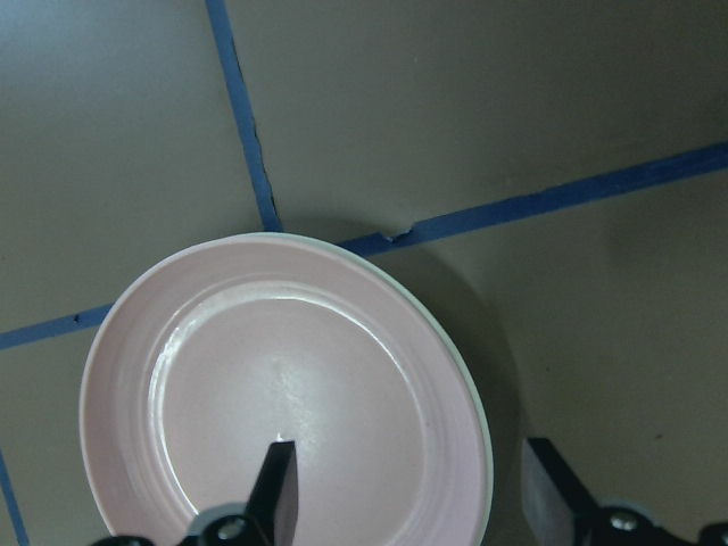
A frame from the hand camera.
- sideways offset of the white plate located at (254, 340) from fingertips: left 71 millimeters
- the white plate forward separation from the fingertips along the gripper's pointing direction: 112 millimeters
